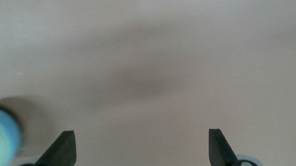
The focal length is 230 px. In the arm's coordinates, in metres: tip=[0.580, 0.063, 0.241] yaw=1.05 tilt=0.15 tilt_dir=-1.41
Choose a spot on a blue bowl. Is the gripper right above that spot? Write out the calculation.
Blue bowl: at (8, 128)
Where the gripper would land: (165, 57)
Gap right in the image: about -0.289 m
Gap up in the image: about -0.130 m
Image right, in the arm's axes = (cos(yaw), sin(yaw)) = (cos(1.05), sin(1.05)) = (0.498, 0.867)
Image up, in the arm's axes = (-sin(yaw), cos(yaw)) = (-0.867, 0.498)
Move = gap right * image right + gap up * image up = -0.289 * (0.498, 0.867) + (-0.130) * (-0.867, 0.498) = (-0.031, -0.315) m
New position = tip + move = (0.580, 0.063) + (-0.031, -0.315) = (0.549, -0.252) m
Length of the move = sqrt((-0.031)^2 + (-0.315)^2) = 0.317 m
Lined up (within 0.02 m)? 0.317 >= 0.02, so no
